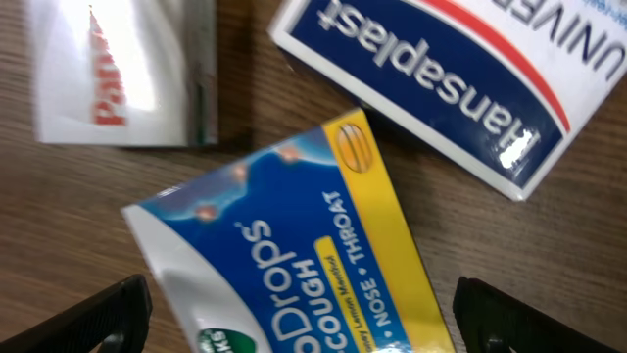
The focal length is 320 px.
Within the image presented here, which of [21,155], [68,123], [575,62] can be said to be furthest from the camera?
[21,155]

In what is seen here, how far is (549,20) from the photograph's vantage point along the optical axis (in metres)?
0.081

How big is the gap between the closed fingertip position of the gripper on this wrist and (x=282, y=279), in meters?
0.009

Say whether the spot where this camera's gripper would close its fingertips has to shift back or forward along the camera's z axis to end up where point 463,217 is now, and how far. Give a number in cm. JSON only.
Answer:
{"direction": "forward", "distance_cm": 2.5}

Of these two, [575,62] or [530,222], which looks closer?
[575,62]

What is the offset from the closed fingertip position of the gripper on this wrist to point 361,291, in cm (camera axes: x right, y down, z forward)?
(1.6, 0.0, 0.2)

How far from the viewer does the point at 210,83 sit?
0.115 metres

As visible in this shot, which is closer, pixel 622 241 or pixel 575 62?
pixel 575 62

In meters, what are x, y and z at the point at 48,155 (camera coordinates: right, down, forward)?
(-0.106, -0.008, 0.127)

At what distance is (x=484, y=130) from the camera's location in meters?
0.086

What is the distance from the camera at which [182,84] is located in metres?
0.100

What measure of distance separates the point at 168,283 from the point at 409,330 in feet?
0.252

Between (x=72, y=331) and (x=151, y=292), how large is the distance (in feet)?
0.239

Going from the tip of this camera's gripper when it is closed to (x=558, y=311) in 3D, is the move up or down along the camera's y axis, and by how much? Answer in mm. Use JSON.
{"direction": "down", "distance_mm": 18}

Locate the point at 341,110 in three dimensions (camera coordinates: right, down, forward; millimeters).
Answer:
(11, -24, 118)

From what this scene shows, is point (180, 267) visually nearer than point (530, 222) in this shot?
Yes

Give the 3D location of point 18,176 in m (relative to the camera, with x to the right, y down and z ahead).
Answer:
(-0.120, 0.000, 0.129)

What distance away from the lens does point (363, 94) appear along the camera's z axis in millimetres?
89

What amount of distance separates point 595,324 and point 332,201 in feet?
0.386

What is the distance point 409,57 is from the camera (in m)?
0.085

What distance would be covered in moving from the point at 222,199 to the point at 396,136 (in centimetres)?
6.6

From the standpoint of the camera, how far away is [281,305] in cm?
9.8

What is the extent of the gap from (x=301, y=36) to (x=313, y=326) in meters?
0.085

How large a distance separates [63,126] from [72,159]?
0.029 meters

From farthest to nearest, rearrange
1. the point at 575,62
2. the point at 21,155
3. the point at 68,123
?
the point at 21,155, the point at 68,123, the point at 575,62

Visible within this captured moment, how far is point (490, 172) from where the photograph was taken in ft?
0.285

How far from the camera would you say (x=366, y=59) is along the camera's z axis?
8.6 centimetres
